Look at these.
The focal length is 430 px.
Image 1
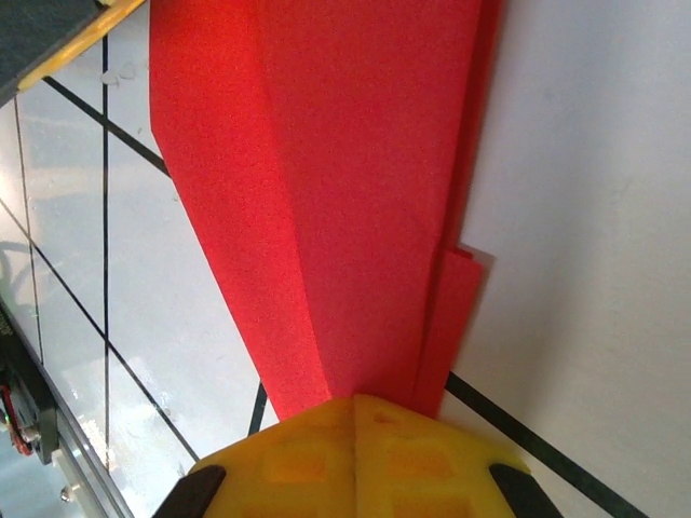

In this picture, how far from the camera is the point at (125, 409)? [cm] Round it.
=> 20
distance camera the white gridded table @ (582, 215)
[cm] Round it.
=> 6
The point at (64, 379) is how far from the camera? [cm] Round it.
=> 26
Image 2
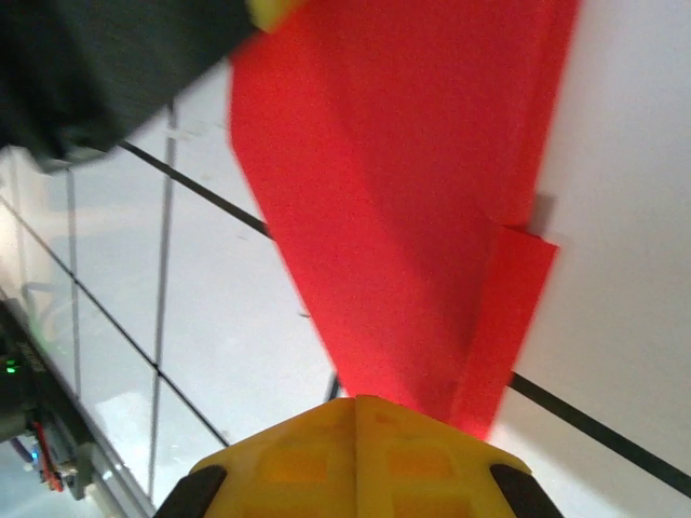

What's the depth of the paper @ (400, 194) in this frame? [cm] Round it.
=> 10
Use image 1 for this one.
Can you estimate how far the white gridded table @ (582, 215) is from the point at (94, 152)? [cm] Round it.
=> 16
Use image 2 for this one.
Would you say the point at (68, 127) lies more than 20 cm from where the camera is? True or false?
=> false
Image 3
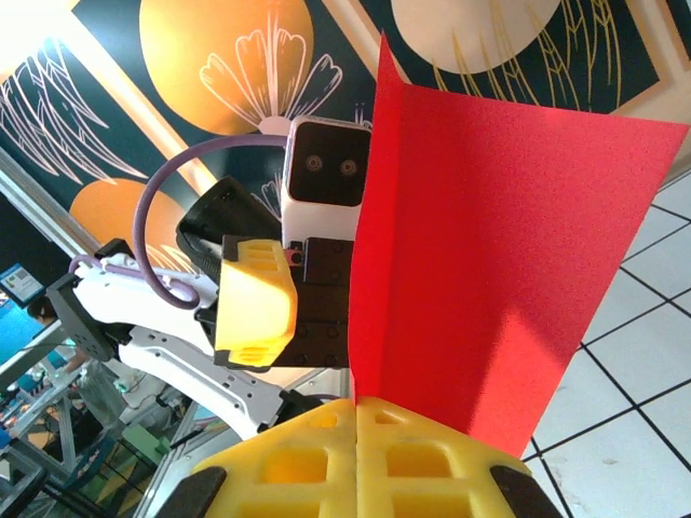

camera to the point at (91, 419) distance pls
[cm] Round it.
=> 336
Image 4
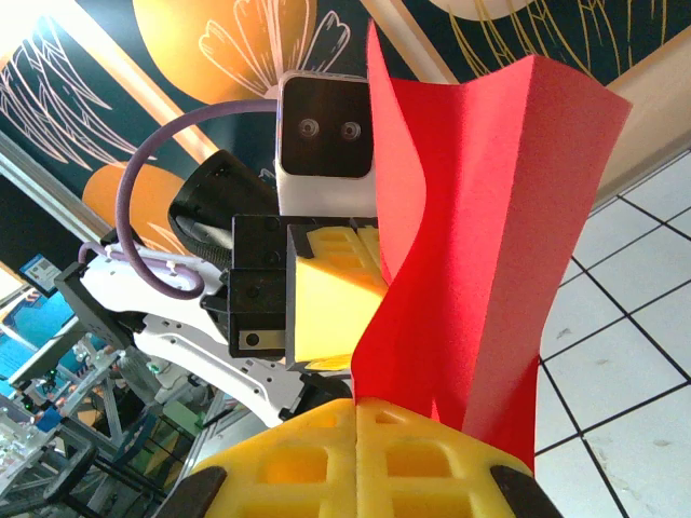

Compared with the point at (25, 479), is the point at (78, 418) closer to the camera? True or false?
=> false
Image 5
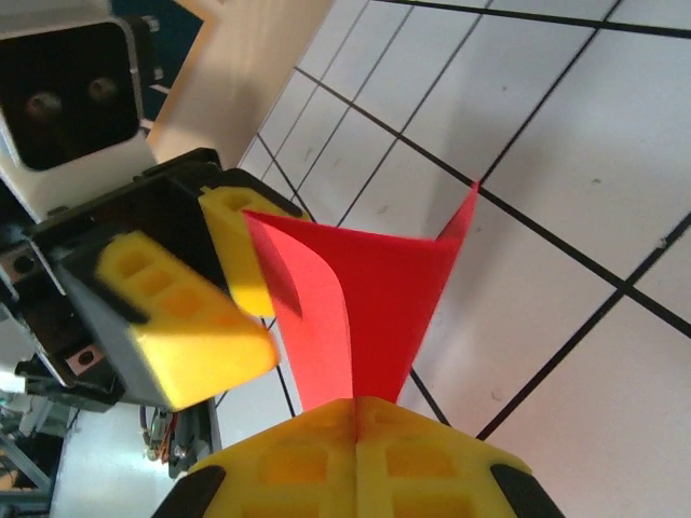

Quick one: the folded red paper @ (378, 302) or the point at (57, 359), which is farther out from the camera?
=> point at (57, 359)
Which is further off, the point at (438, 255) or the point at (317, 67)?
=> point at (317, 67)
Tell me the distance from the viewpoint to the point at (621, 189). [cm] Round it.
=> 18
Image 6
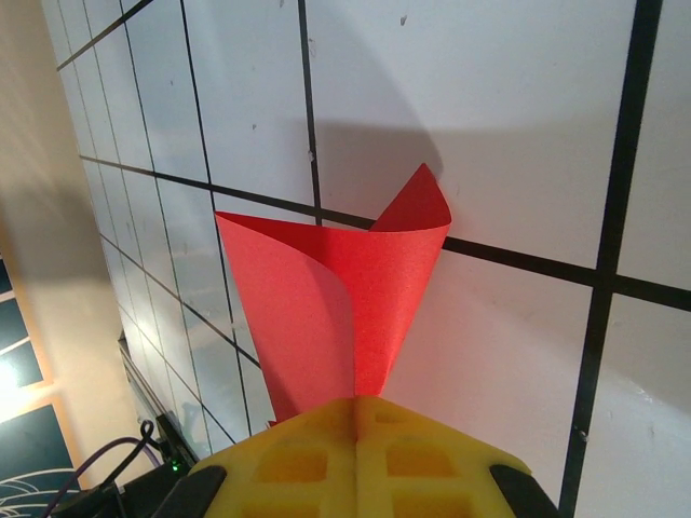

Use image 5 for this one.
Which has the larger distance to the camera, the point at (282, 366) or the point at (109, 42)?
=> point at (282, 366)
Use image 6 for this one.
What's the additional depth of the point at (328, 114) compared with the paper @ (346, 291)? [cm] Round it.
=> 3
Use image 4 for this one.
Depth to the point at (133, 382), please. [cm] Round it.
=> 335
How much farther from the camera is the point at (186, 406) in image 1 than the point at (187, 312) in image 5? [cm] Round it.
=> 3
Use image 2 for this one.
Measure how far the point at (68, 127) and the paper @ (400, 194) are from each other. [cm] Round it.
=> 7
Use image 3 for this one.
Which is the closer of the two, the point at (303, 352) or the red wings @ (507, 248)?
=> red wings @ (507, 248)
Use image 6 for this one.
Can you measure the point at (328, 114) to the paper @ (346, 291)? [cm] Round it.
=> 6
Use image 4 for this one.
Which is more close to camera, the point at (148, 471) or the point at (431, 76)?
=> point at (431, 76)
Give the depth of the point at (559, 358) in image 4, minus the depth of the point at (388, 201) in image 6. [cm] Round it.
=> 33
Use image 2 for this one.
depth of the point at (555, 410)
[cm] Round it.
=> 9
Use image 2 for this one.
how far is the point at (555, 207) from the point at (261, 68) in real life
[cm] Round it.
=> 9
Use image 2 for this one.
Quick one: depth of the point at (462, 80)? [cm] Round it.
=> 9
